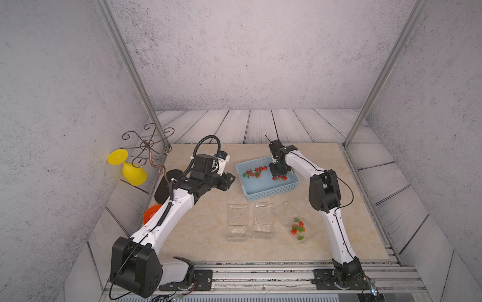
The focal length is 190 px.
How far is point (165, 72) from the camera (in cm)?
91.8
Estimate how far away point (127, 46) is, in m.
0.829
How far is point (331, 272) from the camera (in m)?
0.756
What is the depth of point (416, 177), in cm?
76.2
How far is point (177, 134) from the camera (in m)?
1.211
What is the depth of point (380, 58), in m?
0.874
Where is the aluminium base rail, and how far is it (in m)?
(226, 275), 0.760 m
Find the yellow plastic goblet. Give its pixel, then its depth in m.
(134, 174), 0.789 m
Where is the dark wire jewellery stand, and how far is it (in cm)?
(148, 143), 80.2 cm
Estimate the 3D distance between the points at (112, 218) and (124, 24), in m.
0.785
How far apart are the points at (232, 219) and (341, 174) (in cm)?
67.0
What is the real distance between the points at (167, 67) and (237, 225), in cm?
81.1
